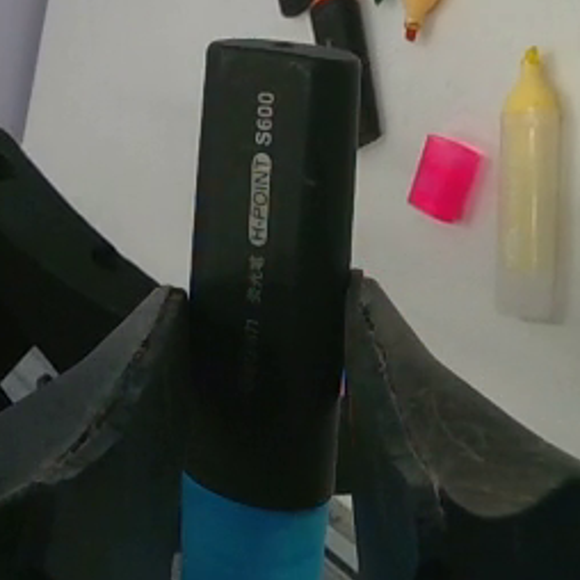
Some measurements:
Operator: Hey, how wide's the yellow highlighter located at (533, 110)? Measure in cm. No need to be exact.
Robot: 2 cm
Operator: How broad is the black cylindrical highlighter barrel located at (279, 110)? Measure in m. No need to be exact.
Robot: 0.02 m
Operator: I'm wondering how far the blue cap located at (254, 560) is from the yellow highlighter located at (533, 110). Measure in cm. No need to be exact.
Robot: 24 cm
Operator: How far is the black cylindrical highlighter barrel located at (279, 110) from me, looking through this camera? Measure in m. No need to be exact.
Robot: 0.13 m
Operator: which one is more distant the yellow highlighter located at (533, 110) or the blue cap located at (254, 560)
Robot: the yellow highlighter
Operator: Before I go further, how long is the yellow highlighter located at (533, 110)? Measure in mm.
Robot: 102 mm
